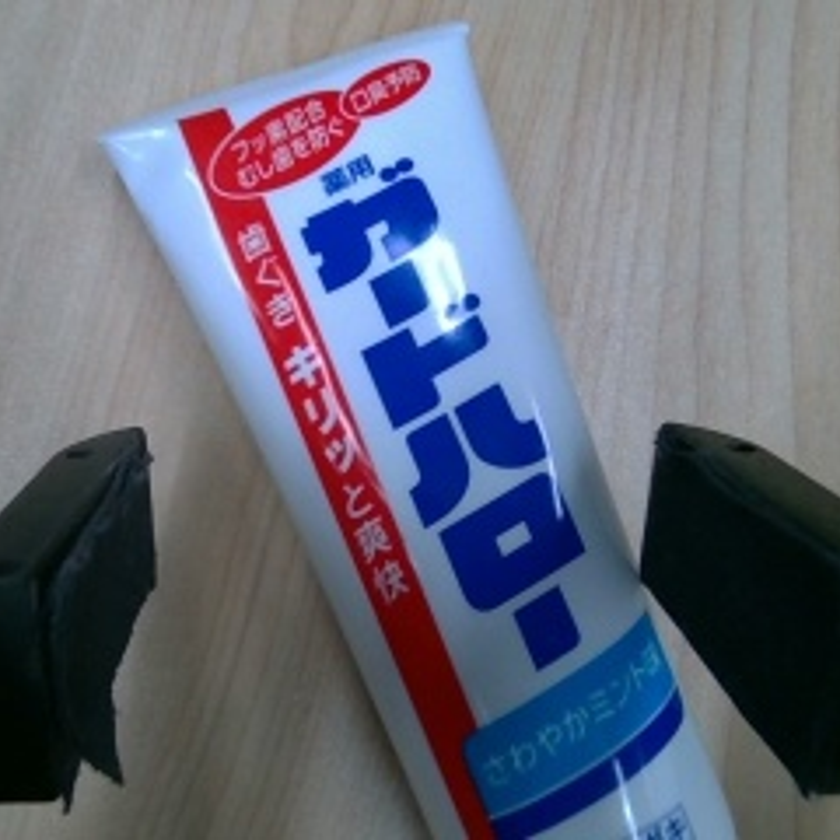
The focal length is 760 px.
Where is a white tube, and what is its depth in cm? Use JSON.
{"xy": [418, 435], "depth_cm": 10.4}
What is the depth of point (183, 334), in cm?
12.6
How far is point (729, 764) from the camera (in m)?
0.14
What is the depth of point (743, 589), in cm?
7.8
